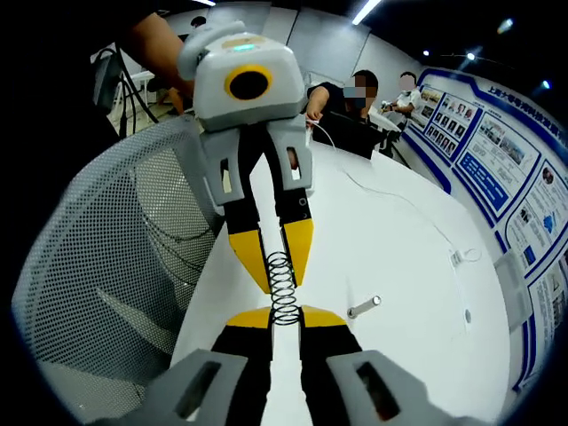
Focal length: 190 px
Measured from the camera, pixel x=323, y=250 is 28.7 centimetres away.
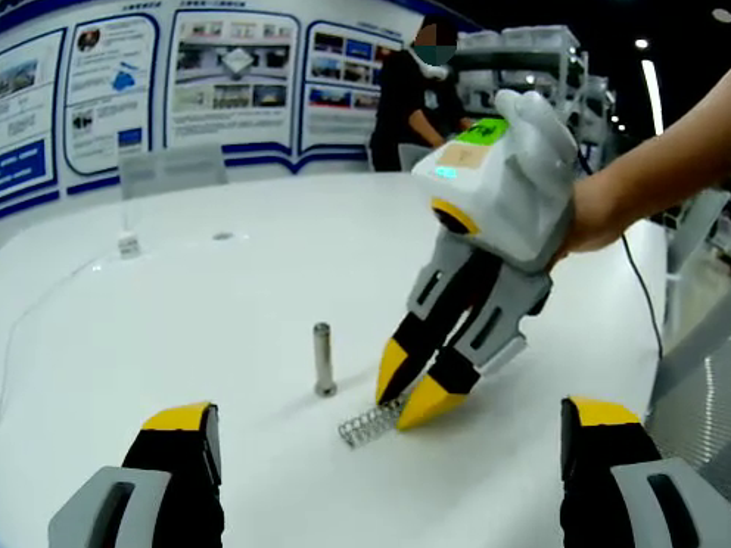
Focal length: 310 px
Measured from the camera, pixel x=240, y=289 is 34.9 centimetres away.
